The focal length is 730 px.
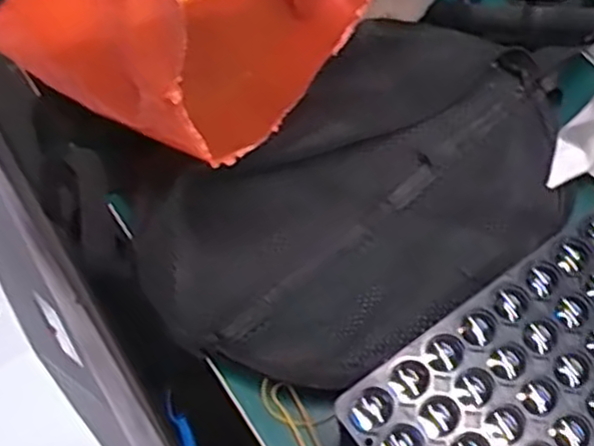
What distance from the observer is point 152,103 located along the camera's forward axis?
1.309 ft

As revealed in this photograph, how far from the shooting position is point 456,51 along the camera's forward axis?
49.9cm

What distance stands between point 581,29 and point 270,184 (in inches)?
9.60

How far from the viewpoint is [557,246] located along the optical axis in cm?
39.5

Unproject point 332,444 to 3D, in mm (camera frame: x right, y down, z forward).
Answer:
(20, 126, 412)

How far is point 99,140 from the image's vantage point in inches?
19.56

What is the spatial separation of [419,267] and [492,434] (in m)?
0.131

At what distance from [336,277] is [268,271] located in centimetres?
4.2

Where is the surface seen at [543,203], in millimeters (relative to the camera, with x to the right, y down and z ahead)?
(160, -13, 459)

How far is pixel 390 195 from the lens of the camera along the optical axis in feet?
1.518

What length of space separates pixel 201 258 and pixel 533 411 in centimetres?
20.8

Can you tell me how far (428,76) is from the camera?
48.8 cm

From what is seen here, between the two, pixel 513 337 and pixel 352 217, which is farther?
pixel 352 217

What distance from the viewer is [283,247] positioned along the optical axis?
45.8 centimetres

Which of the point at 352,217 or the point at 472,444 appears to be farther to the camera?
the point at 352,217

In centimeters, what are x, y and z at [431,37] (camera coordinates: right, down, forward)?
(9.5, -13.1, 50.9)

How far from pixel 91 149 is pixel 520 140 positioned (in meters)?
0.282

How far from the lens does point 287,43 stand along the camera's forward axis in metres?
0.505

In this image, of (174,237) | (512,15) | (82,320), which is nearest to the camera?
(174,237)

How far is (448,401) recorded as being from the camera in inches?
14.11

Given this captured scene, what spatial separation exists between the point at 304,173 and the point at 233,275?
0.079 m

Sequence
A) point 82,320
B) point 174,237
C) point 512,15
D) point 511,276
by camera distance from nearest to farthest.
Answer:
point 511,276
point 174,237
point 512,15
point 82,320

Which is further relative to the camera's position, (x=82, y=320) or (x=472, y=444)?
(x=82, y=320)
